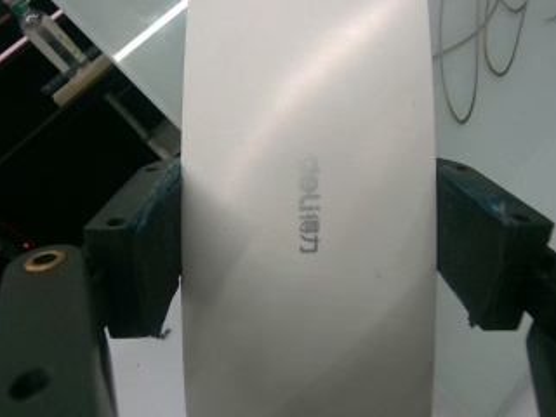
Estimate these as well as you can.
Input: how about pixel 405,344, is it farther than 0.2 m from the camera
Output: no
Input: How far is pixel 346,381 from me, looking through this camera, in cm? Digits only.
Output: 10.0
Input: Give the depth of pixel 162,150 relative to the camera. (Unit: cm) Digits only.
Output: 160.8
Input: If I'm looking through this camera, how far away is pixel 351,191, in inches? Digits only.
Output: 3.8
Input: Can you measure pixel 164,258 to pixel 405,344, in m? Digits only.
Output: 0.066
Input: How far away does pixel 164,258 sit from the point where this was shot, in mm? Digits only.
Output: 89
